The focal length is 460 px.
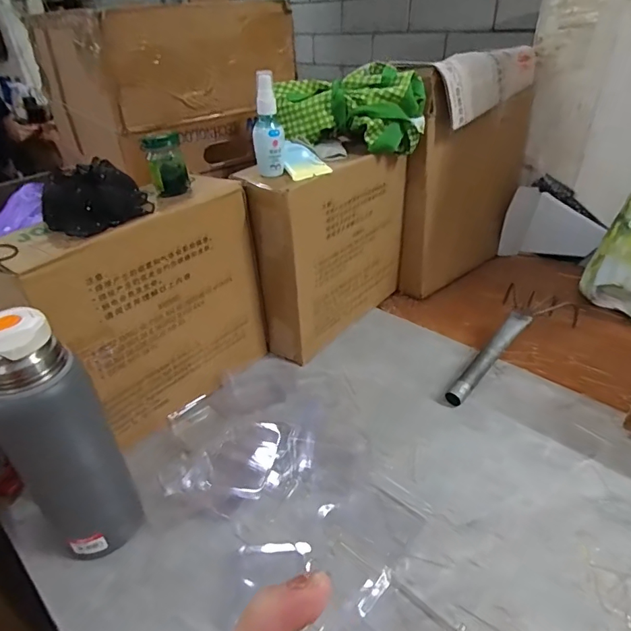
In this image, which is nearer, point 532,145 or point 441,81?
point 441,81

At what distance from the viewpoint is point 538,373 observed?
683 mm

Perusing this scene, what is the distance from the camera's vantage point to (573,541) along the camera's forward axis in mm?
461

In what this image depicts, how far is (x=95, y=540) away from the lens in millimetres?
457

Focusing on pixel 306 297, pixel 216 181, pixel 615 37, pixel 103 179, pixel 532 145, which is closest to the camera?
pixel 103 179

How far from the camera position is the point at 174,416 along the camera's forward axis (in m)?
0.616

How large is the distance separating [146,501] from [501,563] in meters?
0.405

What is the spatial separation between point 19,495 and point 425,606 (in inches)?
18.12

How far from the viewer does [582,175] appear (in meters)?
0.913

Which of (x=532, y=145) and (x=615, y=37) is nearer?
(x=615, y=37)

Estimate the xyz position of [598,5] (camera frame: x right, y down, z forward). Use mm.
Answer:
(481, -526, 786)

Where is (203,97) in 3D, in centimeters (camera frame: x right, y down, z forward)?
(-17.5, -34.0, 72.1)

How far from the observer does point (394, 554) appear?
458mm

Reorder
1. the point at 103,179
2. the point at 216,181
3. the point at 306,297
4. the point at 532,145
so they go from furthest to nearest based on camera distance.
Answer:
the point at 532,145 → the point at 306,297 → the point at 216,181 → the point at 103,179

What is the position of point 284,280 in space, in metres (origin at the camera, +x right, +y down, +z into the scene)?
(-0.043, -0.048, 0.642)

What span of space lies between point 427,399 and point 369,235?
0.271 meters

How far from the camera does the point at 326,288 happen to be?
2.283 ft

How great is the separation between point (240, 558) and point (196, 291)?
310 millimetres

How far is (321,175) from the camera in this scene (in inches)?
23.61

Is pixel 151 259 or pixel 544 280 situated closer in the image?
pixel 151 259

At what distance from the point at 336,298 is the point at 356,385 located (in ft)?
0.469

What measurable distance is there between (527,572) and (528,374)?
0.306 meters

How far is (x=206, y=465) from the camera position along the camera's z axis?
21.12 inches
